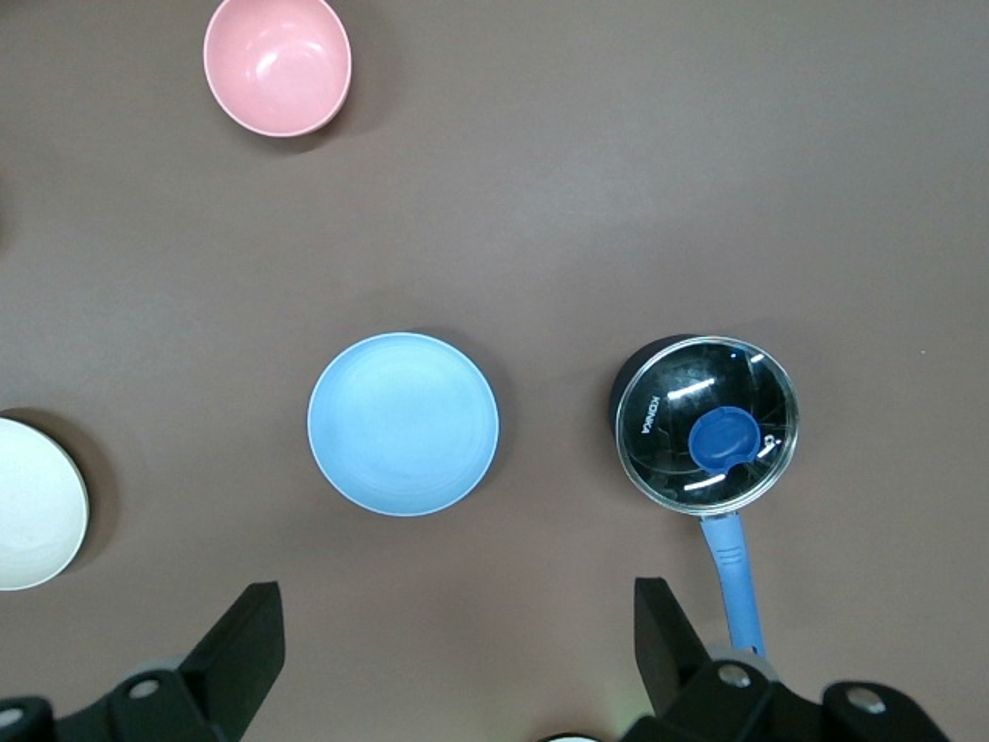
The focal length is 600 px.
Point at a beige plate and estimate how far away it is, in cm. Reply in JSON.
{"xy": [31, 501], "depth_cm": 63.7}
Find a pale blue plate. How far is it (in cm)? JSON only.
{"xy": [404, 422], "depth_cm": 64.5}
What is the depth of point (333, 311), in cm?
63.3
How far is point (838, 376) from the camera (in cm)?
62.8
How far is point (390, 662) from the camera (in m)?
0.689
